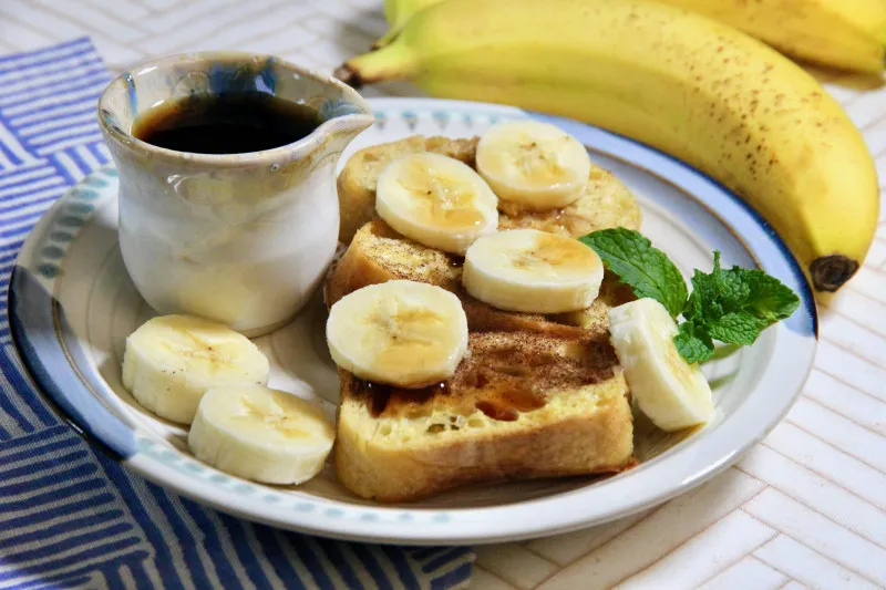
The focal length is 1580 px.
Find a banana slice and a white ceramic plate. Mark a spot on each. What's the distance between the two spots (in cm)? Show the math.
Banana slice: pixel (186, 363), depth ≈ 38.7 cm
White ceramic plate: pixel (109, 309), depth ≈ 42.4 cm
Gap across the image ≈ 3.0 cm
Depth gap = 42.4 − 38.7 = 3.7 cm
Straight-line distance = √(gap across the image² + depth gap²) = √(3.0² + 3.7²) = 4.8 cm
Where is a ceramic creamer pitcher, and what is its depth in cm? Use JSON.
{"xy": [229, 198], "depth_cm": 39.6}
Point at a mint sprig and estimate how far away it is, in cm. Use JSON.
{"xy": [708, 299], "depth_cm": 42.2}
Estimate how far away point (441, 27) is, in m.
0.549
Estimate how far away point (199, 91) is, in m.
0.427
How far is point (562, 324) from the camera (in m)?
0.408
